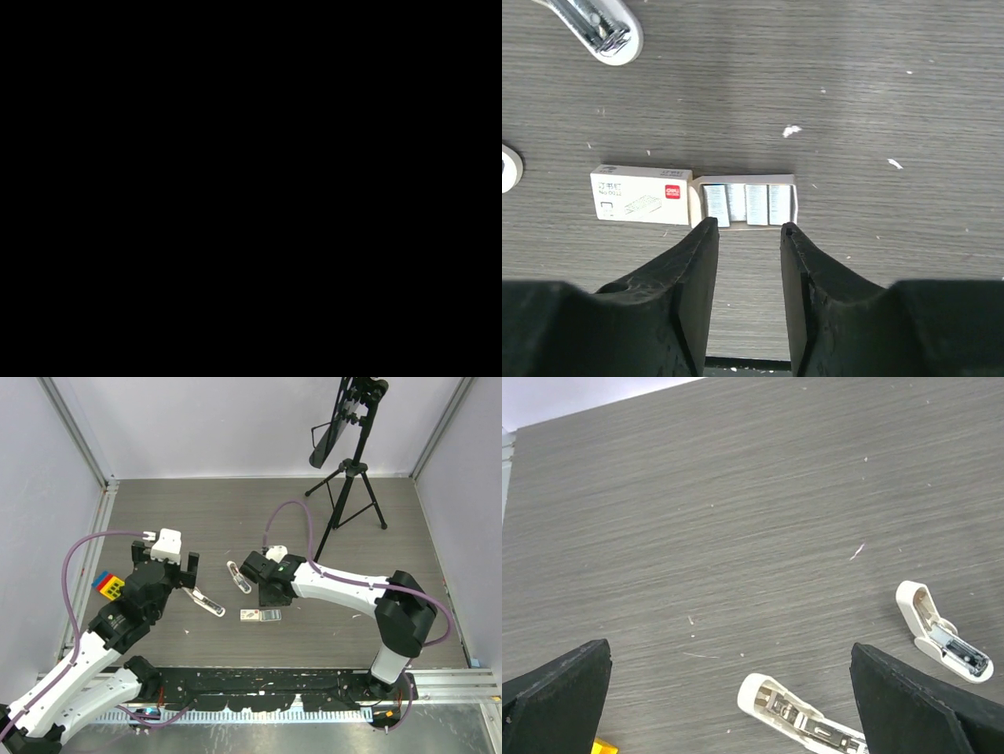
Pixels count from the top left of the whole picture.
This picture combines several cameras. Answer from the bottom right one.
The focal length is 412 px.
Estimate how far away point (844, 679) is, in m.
0.38
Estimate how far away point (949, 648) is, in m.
0.35
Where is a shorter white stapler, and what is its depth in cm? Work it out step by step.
Pixel: (942, 632)
Endpoints: (921, 652), (952, 624)
Size in pixels = sqrt((952 - 921)^2 + (652 - 624)^2) = 42 px
True size ≈ 3.5 cm
Depth = focal length * true size / size in pixels = 412 * 3.5 / 42 = 34.3 cm
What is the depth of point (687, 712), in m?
0.39
